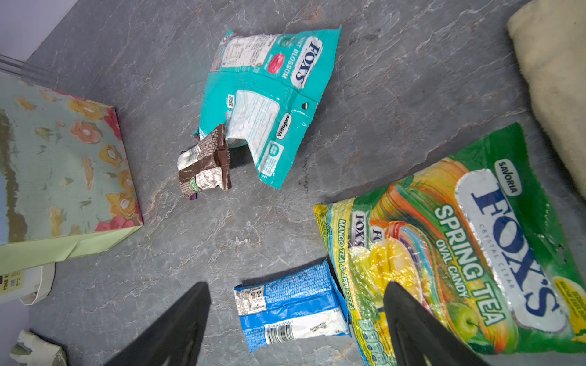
**How should the gripper move sideways to get away from the yellow-green packet seen at <459, 253>: to the left or to the right?**
left

**is the brown bar seen at <204, 164> sitting to the left of the fingers?**
yep

**is the teal packet seen at <269, 95> left or right of the yellow-green packet seen at <459, 253> in this picture?**
left

